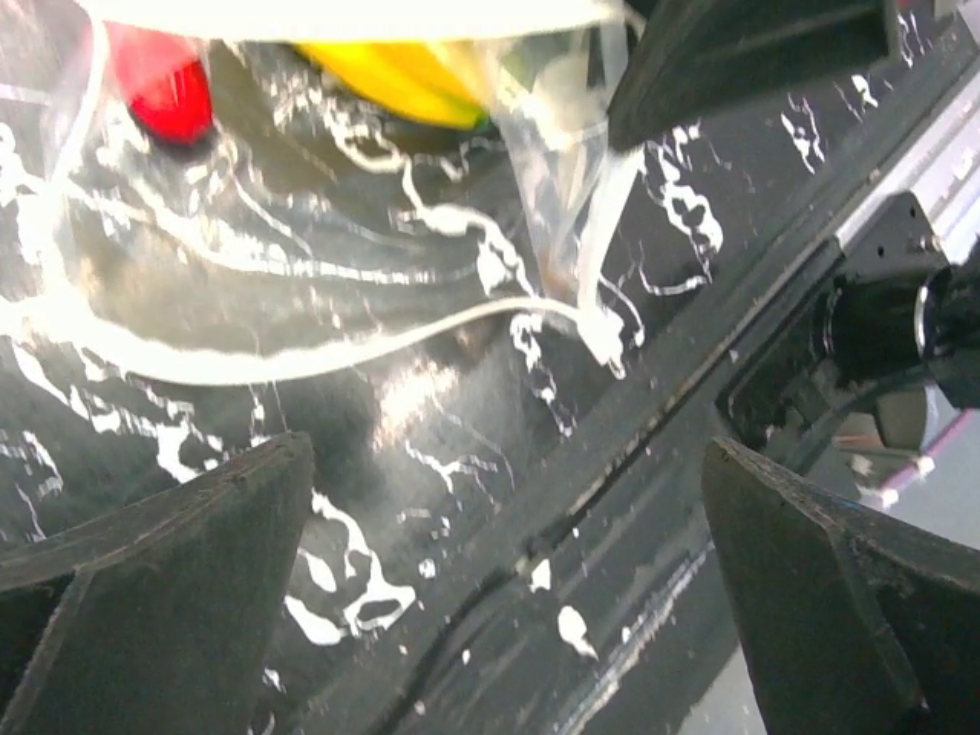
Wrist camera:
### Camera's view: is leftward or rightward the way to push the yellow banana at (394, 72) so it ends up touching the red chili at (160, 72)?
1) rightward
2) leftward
2) leftward

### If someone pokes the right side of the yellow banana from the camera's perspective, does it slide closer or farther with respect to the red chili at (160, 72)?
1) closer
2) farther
1) closer

